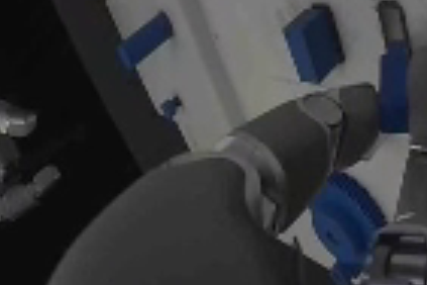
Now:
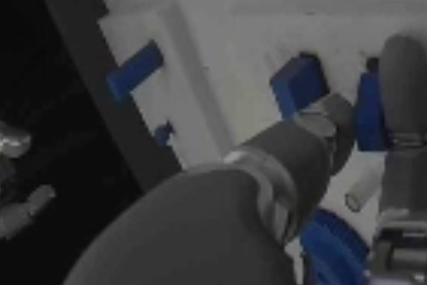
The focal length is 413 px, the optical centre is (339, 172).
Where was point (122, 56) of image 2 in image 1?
[129, 30]
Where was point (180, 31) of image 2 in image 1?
[190, 0]
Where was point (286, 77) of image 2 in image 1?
[299, 26]
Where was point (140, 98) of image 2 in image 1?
[147, 73]
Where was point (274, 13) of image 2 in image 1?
out of view
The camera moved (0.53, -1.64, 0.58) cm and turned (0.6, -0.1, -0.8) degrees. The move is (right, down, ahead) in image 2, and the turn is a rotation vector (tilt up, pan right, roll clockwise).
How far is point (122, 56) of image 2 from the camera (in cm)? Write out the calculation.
Same point in image 1: (129, 30)
Lens distortion: too large to triangulate
Depth ~ 31.7 cm
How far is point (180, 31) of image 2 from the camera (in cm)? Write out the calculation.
Same point in image 1: (190, 0)
Lens distortion: too large to triangulate
Depth ~ 23.5 cm
